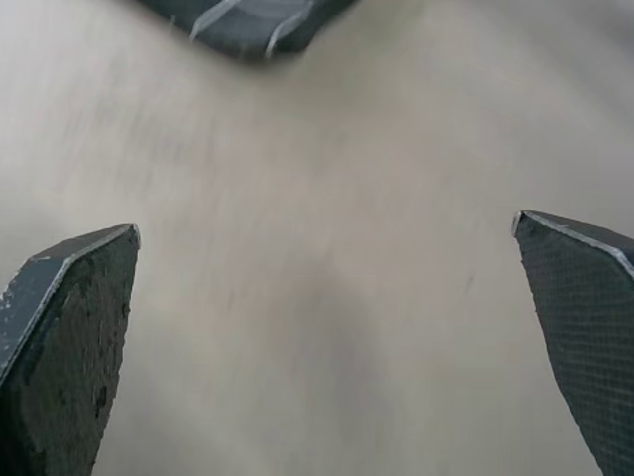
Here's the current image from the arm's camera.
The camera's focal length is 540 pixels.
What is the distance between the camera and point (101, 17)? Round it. Around 0.18 m.
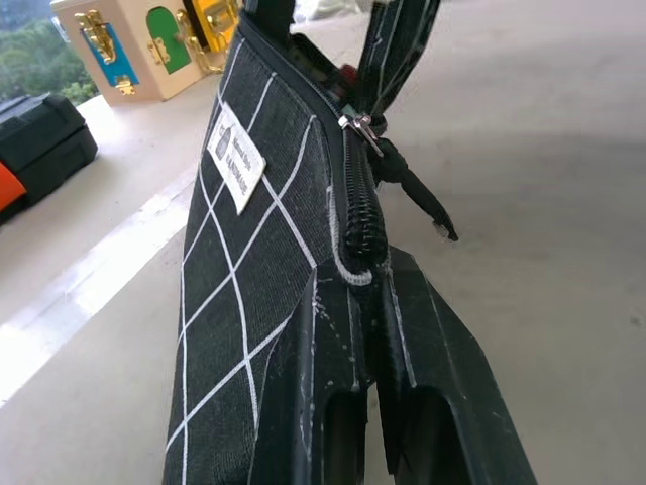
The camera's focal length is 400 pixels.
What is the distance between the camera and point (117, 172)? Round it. Around 0.33 m.
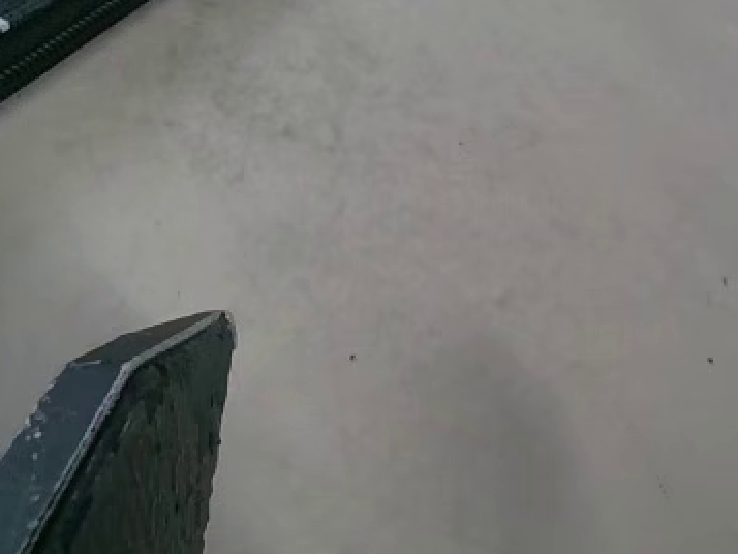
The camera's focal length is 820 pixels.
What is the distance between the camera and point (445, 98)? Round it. Around 0.18 m.
